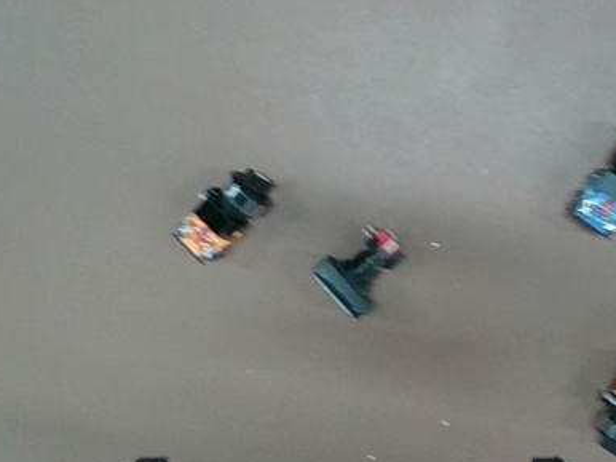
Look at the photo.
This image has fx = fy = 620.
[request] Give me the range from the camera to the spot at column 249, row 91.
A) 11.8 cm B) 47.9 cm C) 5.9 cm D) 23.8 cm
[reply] B
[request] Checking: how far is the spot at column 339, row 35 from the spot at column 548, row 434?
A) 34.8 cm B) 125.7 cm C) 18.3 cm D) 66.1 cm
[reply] A
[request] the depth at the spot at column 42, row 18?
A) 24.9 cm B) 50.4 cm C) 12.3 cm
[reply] B
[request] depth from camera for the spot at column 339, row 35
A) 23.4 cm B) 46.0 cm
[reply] B
